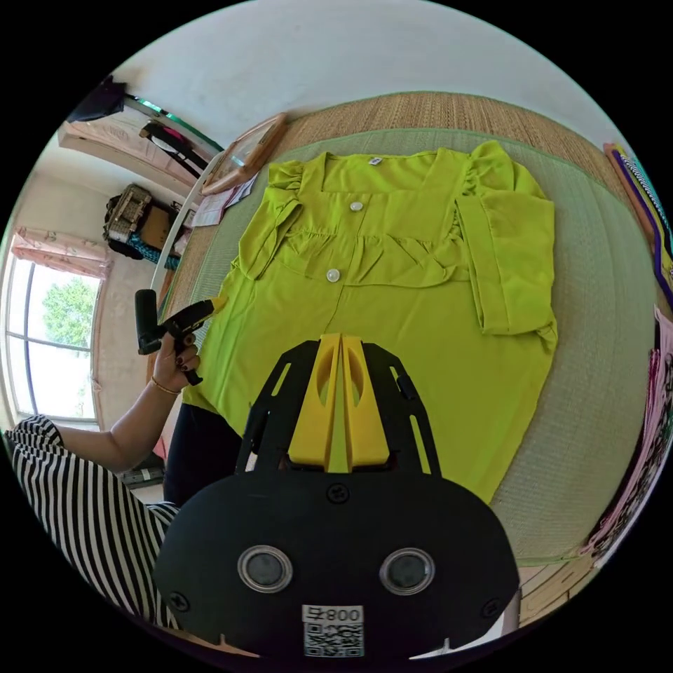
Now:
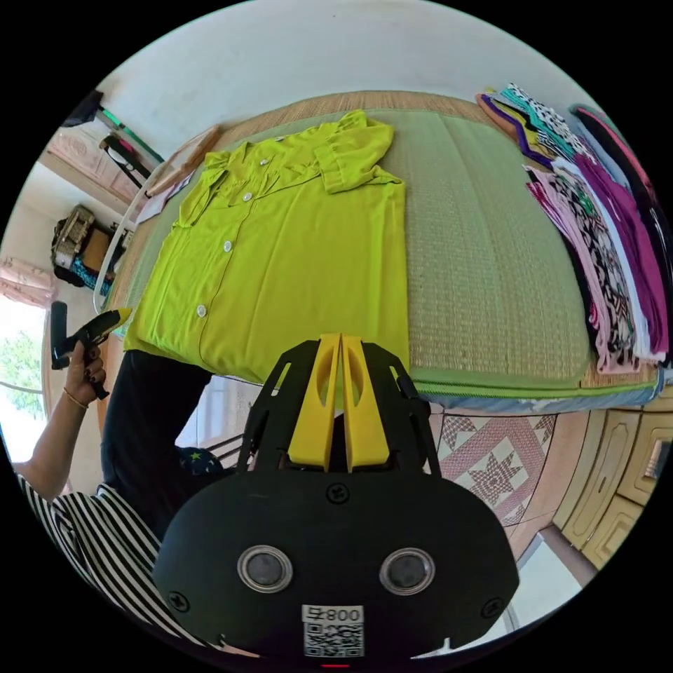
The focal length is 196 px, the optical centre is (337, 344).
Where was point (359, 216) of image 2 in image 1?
[484, 402]
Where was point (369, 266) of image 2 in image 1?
[466, 476]
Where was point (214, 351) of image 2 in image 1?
hidden
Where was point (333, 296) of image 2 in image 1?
hidden
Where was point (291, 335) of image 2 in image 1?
hidden
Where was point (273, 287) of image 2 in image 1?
hidden
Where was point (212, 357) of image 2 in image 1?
hidden
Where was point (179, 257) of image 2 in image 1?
[243, 323]
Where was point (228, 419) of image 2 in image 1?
hidden
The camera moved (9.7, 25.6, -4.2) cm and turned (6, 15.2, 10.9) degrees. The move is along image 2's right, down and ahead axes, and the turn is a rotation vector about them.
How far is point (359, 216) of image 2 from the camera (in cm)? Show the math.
Same point in image 1: (484, 402)
Lens distortion: too large to triangulate
Depth by eye: about 26.3 cm
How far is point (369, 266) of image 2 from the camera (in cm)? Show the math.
Same point in image 1: (466, 476)
Lens distortion: too large to triangulate
Depth by eye: about 24.3 cm
